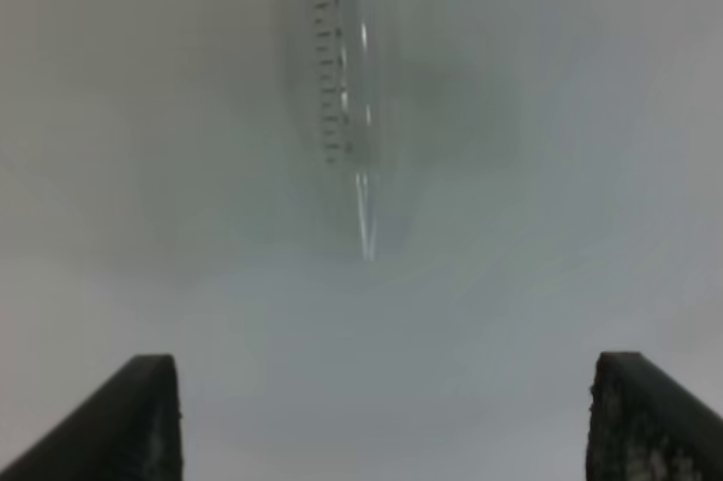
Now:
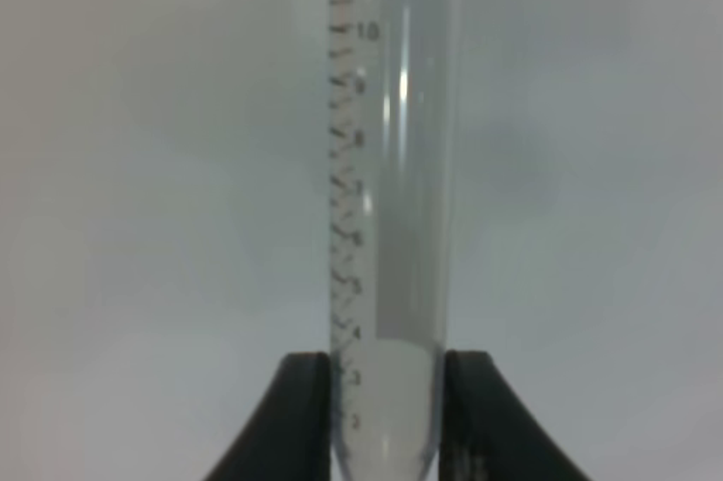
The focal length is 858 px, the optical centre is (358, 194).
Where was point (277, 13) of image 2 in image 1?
out of view
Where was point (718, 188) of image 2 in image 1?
out of view
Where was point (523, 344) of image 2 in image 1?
out of view
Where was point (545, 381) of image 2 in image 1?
out of view
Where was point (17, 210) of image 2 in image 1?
out of view
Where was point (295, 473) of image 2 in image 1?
on the gripper
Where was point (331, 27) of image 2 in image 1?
out of view
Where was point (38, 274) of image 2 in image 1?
out of view
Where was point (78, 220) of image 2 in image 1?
out of view
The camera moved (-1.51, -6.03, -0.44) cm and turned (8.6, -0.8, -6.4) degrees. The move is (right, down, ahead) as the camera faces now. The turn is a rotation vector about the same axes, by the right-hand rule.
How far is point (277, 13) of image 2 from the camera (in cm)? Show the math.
Same point in image 1: out of view, so can't triangulate
Estimated depth ≈ 22.0 cm
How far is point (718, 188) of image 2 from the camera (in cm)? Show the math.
Same point in image 1: out of view, so can't triangulate
Estimated depth ≈ 22.3 cm
